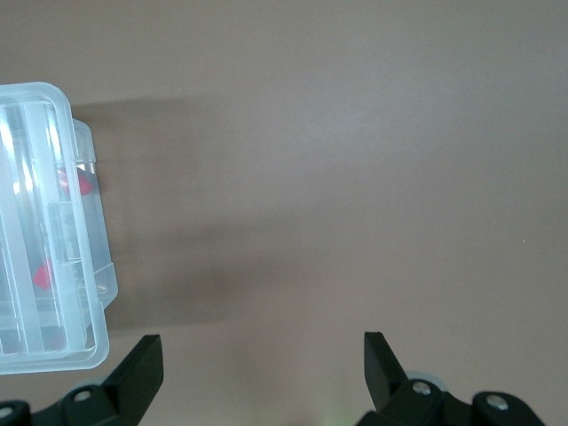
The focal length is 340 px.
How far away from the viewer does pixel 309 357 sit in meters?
0.66

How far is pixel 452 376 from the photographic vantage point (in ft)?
2.20

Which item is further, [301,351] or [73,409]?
[301,351]

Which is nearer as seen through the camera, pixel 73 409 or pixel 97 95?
pixel 73 409

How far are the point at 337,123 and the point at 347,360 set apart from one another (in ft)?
1.47

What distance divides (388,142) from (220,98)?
30.2cm

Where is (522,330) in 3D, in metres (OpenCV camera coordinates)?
(0.454, 0.223, 0.653)

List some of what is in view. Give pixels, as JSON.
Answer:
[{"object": "clear box", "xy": [94, 293]}]

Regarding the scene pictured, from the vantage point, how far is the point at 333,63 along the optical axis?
58.3cm

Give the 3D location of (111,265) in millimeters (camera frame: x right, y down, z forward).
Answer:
(-324, 95, 632)

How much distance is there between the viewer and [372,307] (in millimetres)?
648

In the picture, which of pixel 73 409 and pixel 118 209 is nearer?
pixel 73 409

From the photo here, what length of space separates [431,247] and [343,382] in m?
0.31

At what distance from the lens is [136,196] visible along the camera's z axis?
0.61m

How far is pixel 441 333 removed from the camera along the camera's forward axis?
2.157 feet

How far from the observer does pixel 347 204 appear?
24.34 inches

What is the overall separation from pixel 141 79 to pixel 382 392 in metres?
0.62

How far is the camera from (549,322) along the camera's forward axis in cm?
65.0
